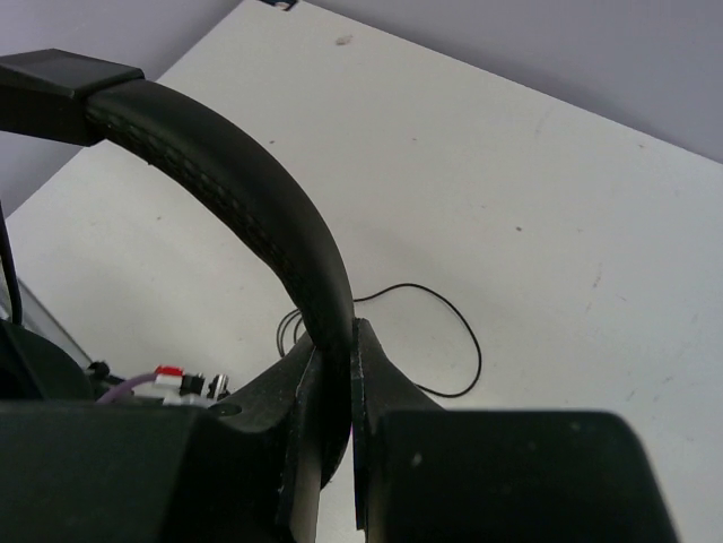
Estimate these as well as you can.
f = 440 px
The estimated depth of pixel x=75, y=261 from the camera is 68.3 cm.
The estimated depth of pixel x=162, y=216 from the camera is 68.9 cm.
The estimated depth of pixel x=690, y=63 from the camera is 49.7 cm.
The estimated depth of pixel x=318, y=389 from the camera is 10.6 cm.
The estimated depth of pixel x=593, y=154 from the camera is 59.5 cm.
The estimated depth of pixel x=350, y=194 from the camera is 64.1 cm.
